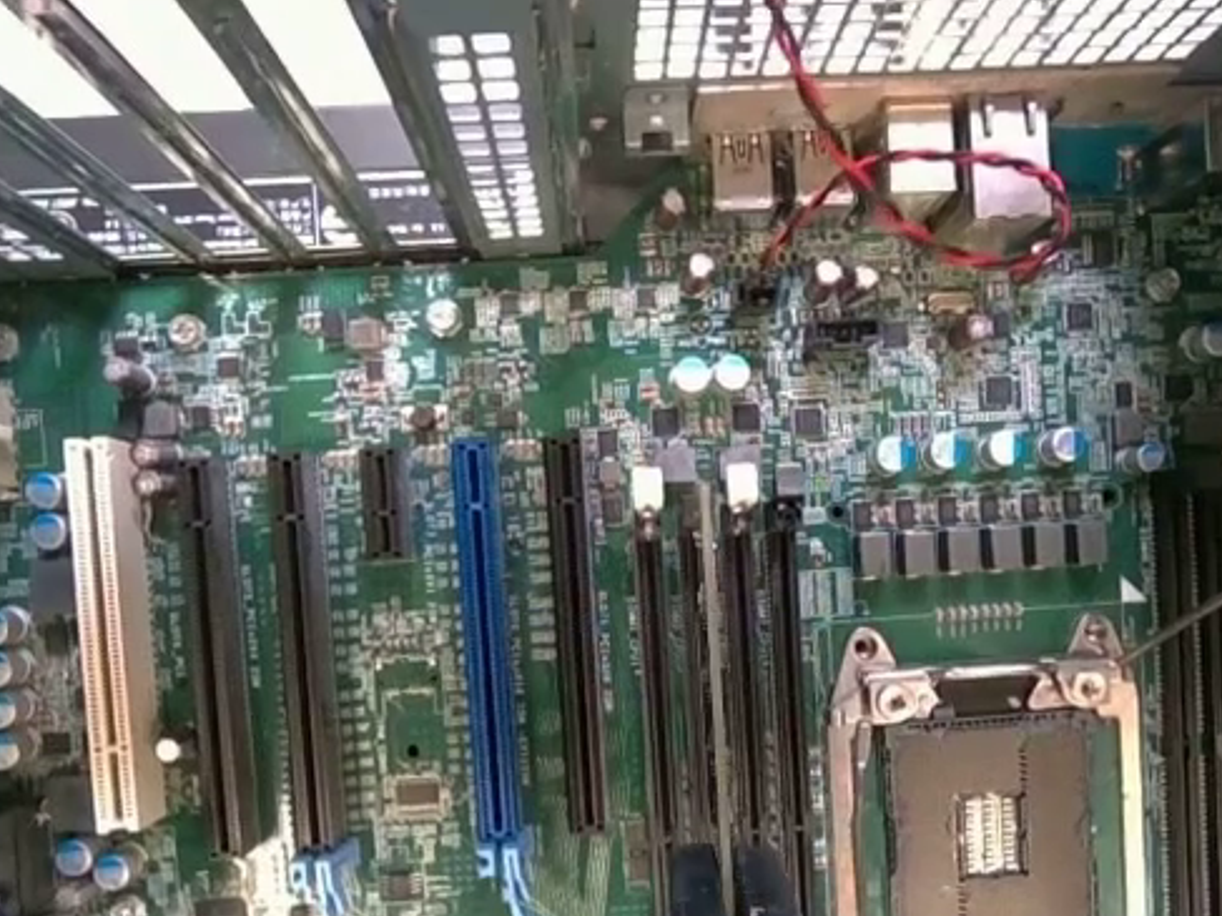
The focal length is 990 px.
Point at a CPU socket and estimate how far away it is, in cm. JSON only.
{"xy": [987, 804], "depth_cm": 23.7}
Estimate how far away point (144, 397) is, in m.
0.225
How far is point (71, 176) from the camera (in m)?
0.174
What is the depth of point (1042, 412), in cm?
23.6
